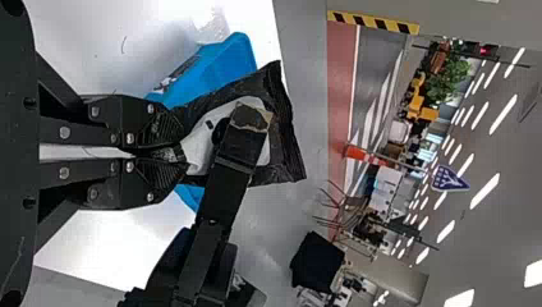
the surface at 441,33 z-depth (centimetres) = 211
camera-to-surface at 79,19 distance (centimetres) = 30
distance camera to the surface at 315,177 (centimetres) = 415
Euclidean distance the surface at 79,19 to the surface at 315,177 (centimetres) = 398
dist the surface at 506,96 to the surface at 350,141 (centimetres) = 415
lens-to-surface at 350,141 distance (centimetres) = 520
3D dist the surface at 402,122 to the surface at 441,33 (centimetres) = 709
